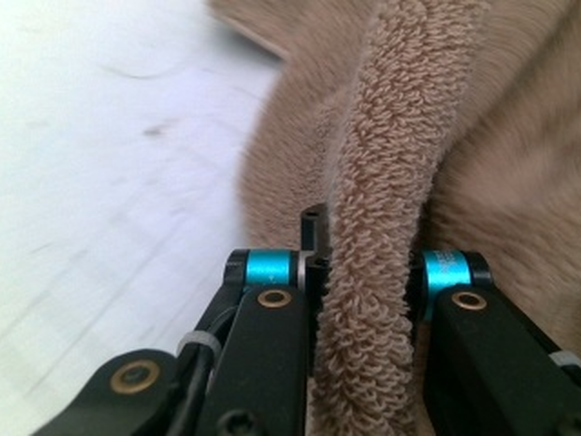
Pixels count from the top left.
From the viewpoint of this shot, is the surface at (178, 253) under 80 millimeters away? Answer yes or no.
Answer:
no
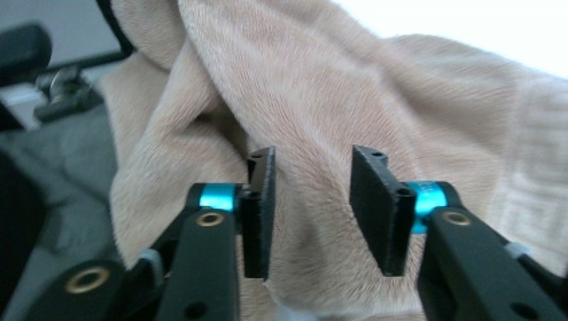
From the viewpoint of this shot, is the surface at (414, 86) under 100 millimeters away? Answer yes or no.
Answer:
no
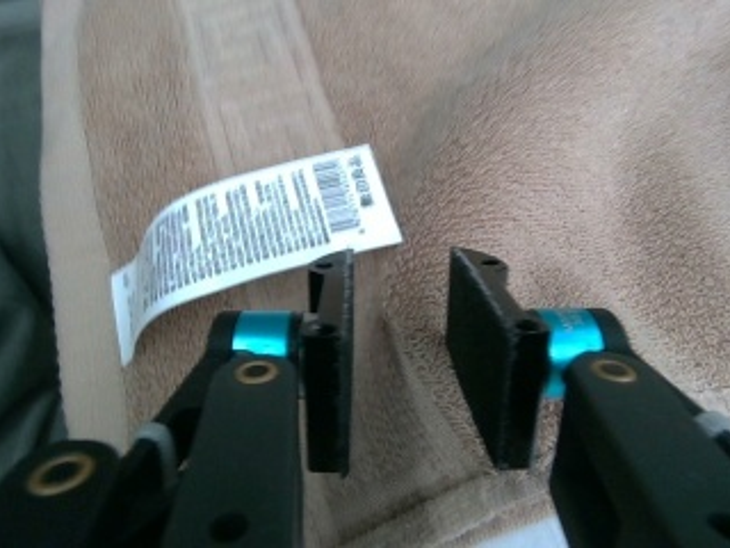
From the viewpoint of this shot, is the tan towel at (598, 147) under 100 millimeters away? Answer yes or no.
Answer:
no
